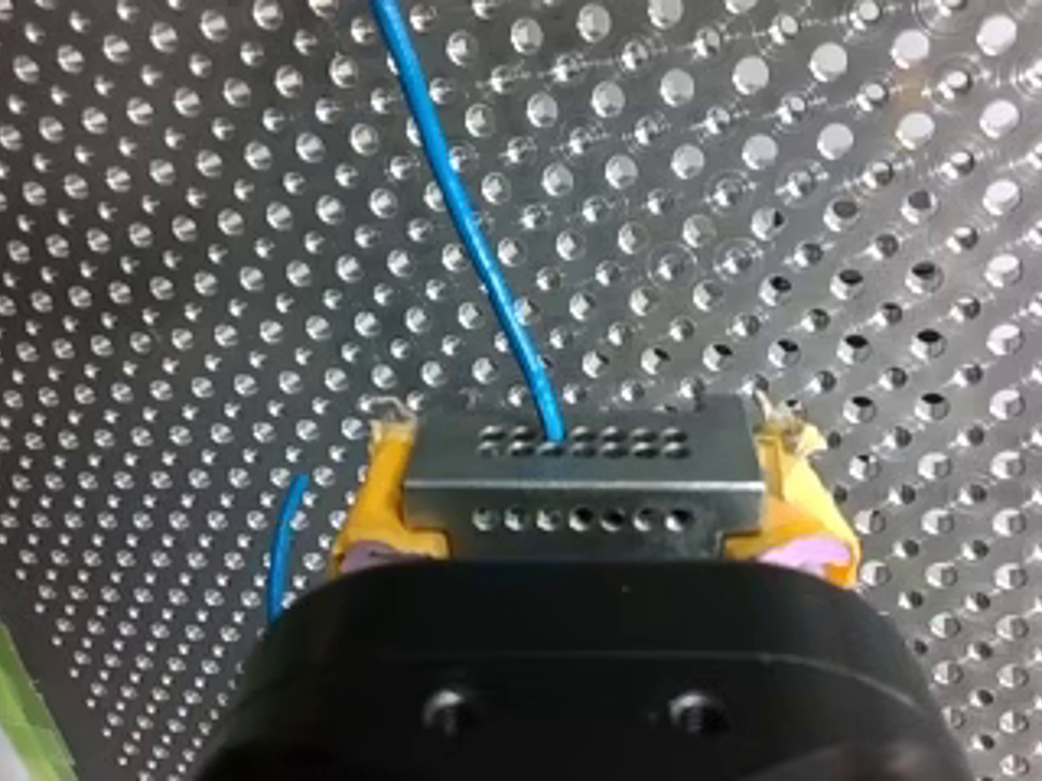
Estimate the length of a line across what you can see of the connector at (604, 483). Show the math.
True size ≈ 4.3 cm
Edges: (398, 498), (758, 473)
Apparent size = √((758 − 398)² + (498 − 473)²) = 361 px
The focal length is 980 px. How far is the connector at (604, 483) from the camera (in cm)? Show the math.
Depth = focal length × true size / apparent size = 980 × 4.3 / 361 = 11.7 cm
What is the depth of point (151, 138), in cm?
32.7
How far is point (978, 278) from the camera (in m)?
0.266
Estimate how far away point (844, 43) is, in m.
0.250
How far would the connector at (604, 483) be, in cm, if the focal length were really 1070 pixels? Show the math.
Depth = focal length × true size / apparent size = 1070 × 4.3 / 361 = 12.7 cm
